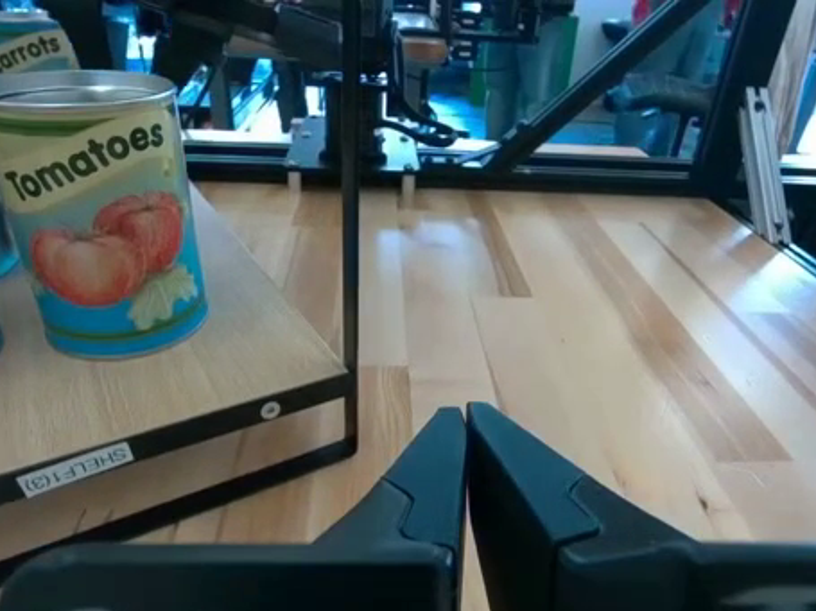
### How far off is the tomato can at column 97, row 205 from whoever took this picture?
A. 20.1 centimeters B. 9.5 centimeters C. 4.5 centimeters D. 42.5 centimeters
A. 20.1 centimeters

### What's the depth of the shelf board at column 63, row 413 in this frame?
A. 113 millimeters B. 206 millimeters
B. 206 millimeters

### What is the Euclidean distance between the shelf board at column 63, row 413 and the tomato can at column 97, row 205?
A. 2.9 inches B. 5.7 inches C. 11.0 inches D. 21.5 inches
A. 2.9 inches

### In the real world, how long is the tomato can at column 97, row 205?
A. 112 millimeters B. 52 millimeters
A. 112 millimeters

